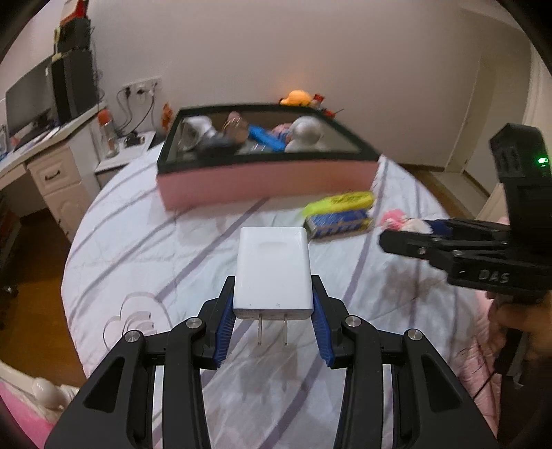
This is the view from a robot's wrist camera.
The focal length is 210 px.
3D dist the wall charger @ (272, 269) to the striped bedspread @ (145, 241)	15.6 centimeters
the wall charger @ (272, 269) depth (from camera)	10.5 centimeters
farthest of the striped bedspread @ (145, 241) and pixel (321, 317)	the striped bedspread @ (145, 241)
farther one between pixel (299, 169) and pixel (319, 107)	pixel (319, 107)
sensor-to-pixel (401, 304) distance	16.4 centimeters
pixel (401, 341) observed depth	6.3 centimeters
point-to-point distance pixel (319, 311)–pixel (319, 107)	147.3 centimeters
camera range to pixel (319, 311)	8.5 centimeters
